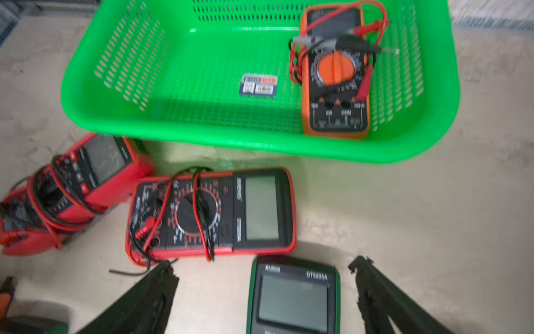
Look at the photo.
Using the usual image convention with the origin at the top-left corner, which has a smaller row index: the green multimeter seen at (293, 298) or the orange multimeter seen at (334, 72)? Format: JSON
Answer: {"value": "the orange multimeter"}
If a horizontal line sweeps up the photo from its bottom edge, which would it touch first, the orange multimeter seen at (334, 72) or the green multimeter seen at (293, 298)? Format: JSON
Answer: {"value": "the green multimeter"}
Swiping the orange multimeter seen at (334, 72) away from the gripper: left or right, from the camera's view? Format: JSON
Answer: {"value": "right"}
